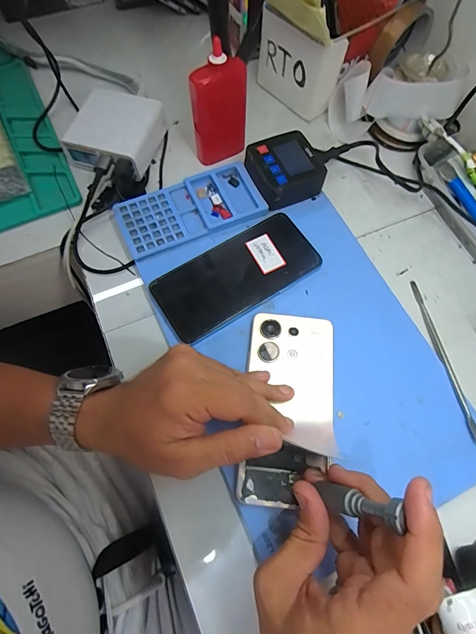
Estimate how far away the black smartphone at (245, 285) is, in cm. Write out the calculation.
Edges: (164, 316), (304, 235)
Physical span across the view: about 15.8 cm
Span in the image = sqrt((304 - 164)^2 + (316 - 235)^2) = 162 px
Focal length: about 370 px
Depth = focal length * physical span / span in the image = 370 * 15.8 / 162 = 36.1 cm
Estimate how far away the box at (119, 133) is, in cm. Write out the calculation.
Edges: (69, 125), (161, 144)
Physical span across the view: about 10.7 cm
Span in the image = sqrt((161 - 69)^2 + (144 - 125)^2) = 94 px
Depth = focal length * physical span / span in the image = 370 * 10.7 / 94 = 42.1 cm
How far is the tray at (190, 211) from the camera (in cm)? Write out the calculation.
Edges: (121, 234), (254, 185)
Physical span across the view: about 15.2 cm
Span in the image = sqrt((254 - 121)^2 + (234 - 185)^2) = 142 px
Depth = focal length * physical span / span in the image = 370 * 15.2 / 142 = 39.6 cm
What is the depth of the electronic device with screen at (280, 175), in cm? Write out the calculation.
Edges: (253, 181), (323, 158)
Physical span across the view: about 8.2 cm
Span in the image = sqrt((323 - 253)^2 + (181 - 158)^2) = 74 px
Depth = focal length * physical span / span in the image = 370 * 8.2 / 74 = 41.0 cm
